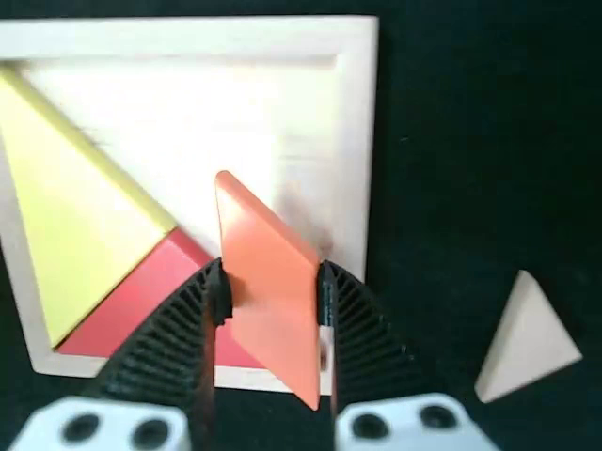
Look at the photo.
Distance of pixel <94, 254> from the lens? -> 144 mm
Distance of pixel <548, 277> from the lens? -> 135 mm
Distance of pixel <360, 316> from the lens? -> 103 mm
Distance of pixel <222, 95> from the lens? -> 123 mm
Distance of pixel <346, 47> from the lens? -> 114 mm
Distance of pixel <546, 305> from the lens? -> 129 mm
